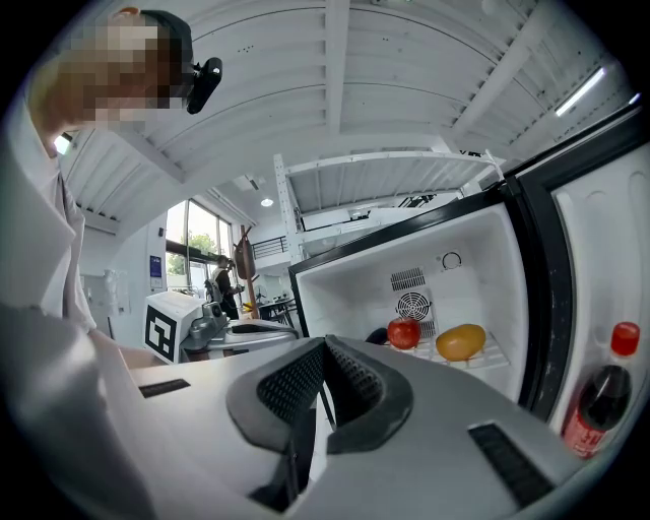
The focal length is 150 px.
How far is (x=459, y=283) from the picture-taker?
298mm

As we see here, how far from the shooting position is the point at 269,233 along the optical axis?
6.428 meters

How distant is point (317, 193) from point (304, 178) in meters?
0.227

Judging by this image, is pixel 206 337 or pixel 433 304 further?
pixel 433 304

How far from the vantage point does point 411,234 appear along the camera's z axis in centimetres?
19.4

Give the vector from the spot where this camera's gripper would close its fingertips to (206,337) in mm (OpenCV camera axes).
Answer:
(-136, 39, 39)

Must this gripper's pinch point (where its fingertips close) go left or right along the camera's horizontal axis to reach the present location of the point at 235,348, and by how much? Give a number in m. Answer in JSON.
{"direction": "left", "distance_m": 0.096}

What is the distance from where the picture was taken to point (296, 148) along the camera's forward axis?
4.774 feet

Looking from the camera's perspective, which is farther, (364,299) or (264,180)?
(264,180)

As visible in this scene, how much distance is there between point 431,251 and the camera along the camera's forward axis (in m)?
0.339

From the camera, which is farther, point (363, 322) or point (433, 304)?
point (363, 322)

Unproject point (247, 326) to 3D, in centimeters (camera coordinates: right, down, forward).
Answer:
(-11.8, 9.9, 20.6)

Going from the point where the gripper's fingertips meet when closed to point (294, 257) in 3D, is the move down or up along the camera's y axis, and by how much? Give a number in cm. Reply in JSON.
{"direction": "up", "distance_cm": 7.0}

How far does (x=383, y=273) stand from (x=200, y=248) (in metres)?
5.354

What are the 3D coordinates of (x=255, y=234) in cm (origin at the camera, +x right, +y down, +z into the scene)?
(-312.9, -120.2, 643.6)

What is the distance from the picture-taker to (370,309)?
443 millimetres

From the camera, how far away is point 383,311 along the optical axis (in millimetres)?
420

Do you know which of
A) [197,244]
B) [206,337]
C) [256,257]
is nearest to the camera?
[206,337]

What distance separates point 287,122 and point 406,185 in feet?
4.481

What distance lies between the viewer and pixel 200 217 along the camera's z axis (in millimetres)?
4102

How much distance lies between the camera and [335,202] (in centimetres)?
129.8

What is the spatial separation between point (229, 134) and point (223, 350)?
1.977 metres

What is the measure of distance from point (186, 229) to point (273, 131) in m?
3.957

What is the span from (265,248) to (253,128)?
562.0cm

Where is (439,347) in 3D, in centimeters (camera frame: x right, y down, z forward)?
(20.6, 15.8, 21.9)

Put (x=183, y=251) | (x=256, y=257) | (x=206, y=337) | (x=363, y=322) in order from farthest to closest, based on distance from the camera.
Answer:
(x=256, y=257)
(x=183, y=251)
(x=363, y=322)
(x=206, y=337)

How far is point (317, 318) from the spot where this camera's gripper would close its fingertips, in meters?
0.243
